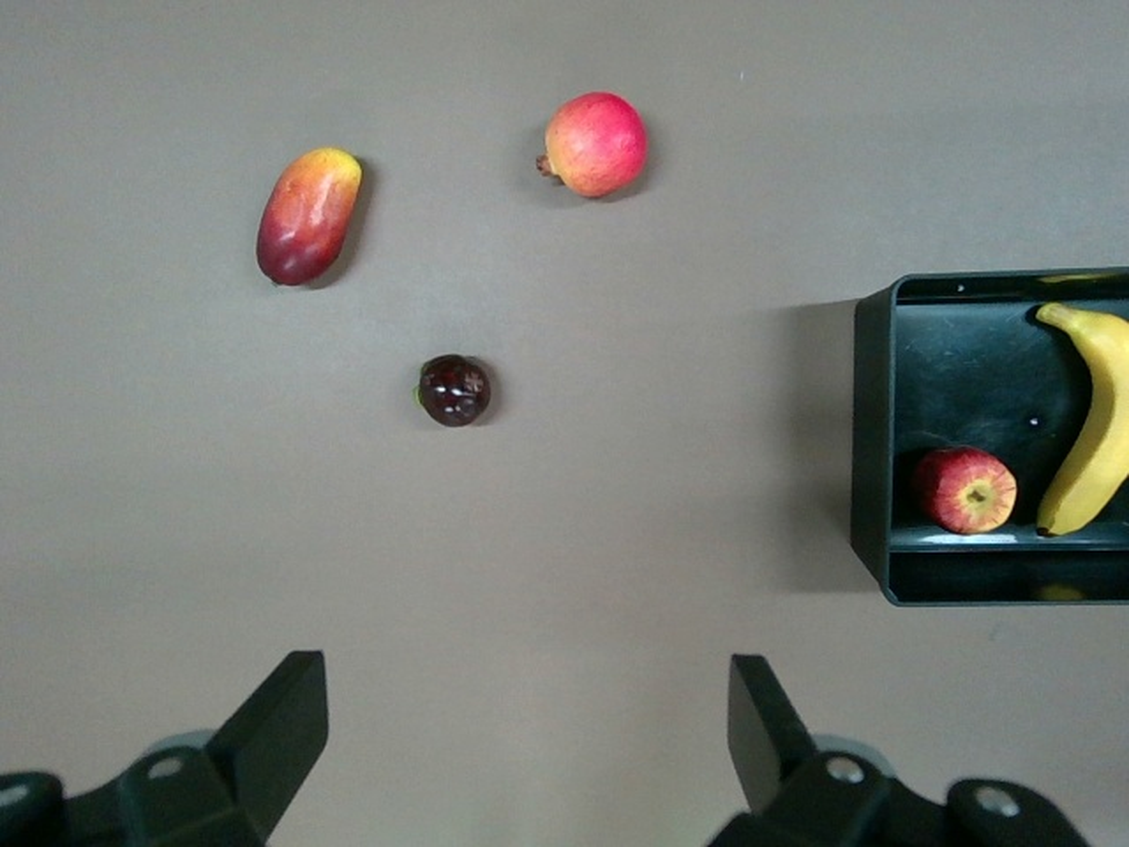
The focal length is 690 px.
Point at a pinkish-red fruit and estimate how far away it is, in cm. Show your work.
Position in the image: (597, 133)
Opposite edges: (550, 120), (643, 167)
Size in the image = √((643 − 550)² + (167 − 120)²) = 104 px
Physical size ≈ 7.9 cm
Depth = focal length × physical size / size in the image = 690 × 7.9 / 104 = 52.4 cm
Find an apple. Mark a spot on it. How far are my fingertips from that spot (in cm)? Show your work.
Where the fingertips would meet: pixel (527, 689), depth ≈ 16.4 cm
Apple: pixel (962, 486), depth ≈ 52.5 cm
Ahead = object depth − fingertip depth = 52.5 − 16.4 = 36.1 cm
Right of the fingertips ≈ 31.4 cm
Down from the fingertips ≈ -2.0 cm
Straight-line distance = √(ahead² + right² + down²) = √(36.1² + 31.4² + (-2.0)²) = 47.9 cm
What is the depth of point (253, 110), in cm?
59.1
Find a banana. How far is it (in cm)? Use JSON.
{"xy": [1091, 475], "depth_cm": 54.2}
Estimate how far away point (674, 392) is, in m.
0.596
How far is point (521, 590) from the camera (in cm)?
62.8
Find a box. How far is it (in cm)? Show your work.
Position in the image: (958, 366)
Opposite edges: (852, 436), (1075, 436)
Size in the image = 1075 − 852 = 223 px
Physical size ≈ 19.3 cm
Depth = focal length × physical size / size in the image = 690 × 19.3 / 223 = 59.7 cm
